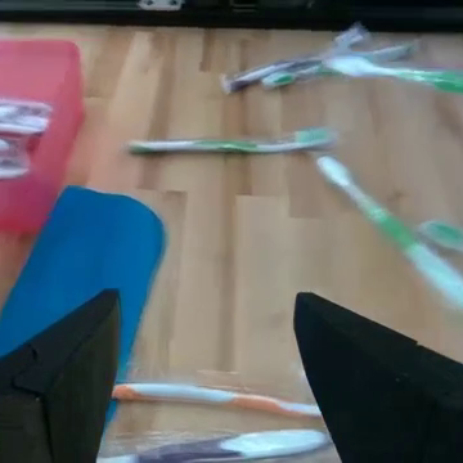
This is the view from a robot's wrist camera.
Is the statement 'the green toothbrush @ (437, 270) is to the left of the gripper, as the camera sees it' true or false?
false
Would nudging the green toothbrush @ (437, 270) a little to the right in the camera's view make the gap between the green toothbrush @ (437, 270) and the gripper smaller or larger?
larger
